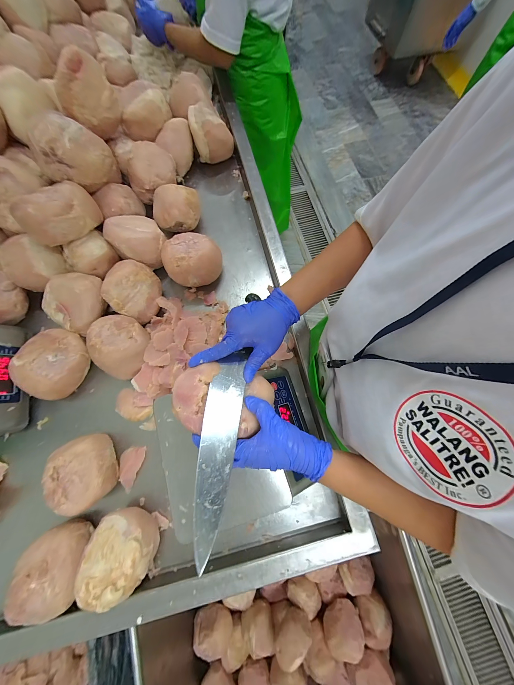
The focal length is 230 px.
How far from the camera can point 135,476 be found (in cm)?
46.6

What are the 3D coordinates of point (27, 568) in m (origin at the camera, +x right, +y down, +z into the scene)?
(-0.370, 0.364, 0.372)

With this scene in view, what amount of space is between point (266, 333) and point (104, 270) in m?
0.469

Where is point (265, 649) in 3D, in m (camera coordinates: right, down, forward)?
(0.025, 0.938, 0.705)

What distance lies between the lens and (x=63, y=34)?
76.0 cm

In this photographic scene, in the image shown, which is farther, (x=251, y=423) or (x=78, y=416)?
(x=78, y=416)

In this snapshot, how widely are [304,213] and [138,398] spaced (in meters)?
1.687

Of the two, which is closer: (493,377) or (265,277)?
(493,377)

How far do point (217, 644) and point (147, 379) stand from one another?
90.8cm

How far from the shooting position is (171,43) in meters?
0.763

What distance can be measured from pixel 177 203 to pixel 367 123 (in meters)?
2.084

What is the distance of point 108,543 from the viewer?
0.380 meters

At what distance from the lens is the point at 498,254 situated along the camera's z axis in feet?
0.501

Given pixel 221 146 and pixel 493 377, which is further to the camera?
pixel 221 146

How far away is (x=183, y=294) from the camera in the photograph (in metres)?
0.600

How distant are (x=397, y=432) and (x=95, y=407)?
59.1 centimetres

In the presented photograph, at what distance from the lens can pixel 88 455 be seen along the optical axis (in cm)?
41.8

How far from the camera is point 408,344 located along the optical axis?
0.212 meters

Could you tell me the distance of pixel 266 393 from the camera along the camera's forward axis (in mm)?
343

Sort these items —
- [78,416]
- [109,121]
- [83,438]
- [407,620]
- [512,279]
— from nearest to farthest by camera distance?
[512,279] → [83,438] → [78,416] → [109,121] → [407,620]

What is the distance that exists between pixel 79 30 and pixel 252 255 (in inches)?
39.57

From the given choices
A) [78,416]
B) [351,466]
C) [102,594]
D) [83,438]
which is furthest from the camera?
[78,416]

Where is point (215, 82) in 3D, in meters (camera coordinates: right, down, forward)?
(-0.142, -0.897, 0.794)
